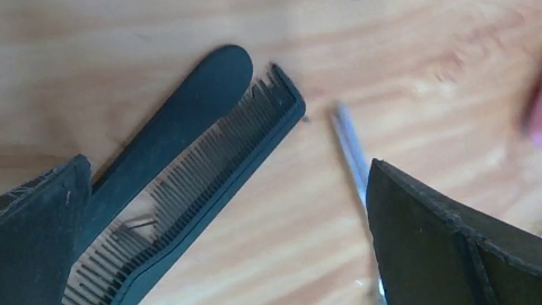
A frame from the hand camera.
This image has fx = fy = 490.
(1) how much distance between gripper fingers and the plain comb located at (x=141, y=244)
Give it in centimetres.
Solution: 4.5cm, roughly.
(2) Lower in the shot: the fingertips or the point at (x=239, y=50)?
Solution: In the shot, the fingertips appear lower than the point at (x=239, y=50).
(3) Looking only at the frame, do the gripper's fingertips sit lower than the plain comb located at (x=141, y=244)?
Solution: No.
